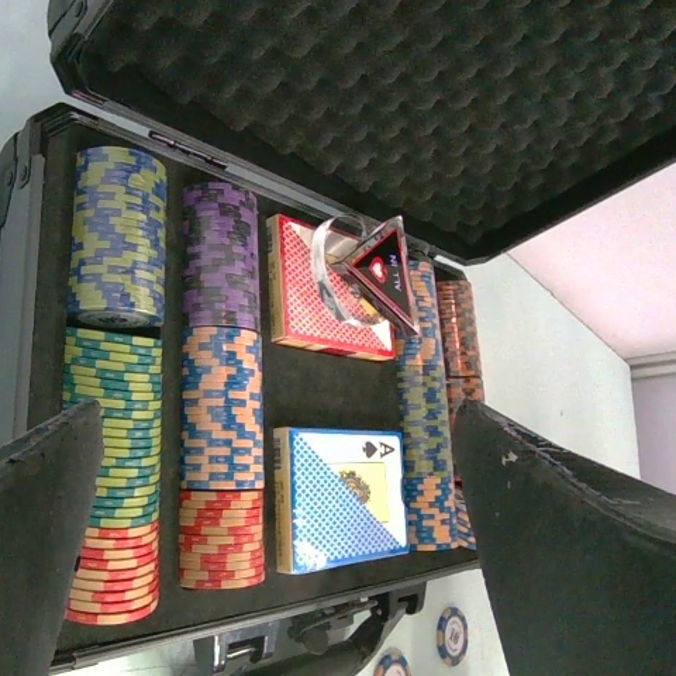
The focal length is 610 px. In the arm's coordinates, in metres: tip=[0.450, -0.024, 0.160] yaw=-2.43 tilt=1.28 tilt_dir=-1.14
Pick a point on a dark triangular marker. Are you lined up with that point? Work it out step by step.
Dark triangular marker: pixel (375, 266)
Going straight down, the gripper lands at: (28, 460)
Offset right in the image ≈ 0.144 m
Offset up in the image ≈ 0.108 m
Image right, in the arm's axes = (cos(yaw), sin(yaw)) = (cos(-2.43), sin(-2.43)) = (-0.757, -0.653)
Image up, in the arm's axes = (-sin(yaw), cos(yaw)) = (0.653, -0.757)
Move = offset right × image right + offset up × image up = 0.144 × (-0.757, -0.653) + 0.108 × (0.653, -0.757) = (-0.038, -0.176) m
Goal = tip + move = (0.450, -0.024) + (-0.038, -0.176) = (0.412, -0.200) m
Length of the move = √((-0.038)² + (-0.176)²) = 0.180 m
Lined up (within 0.02 m)? 0.180 ≥ 0.02, so no
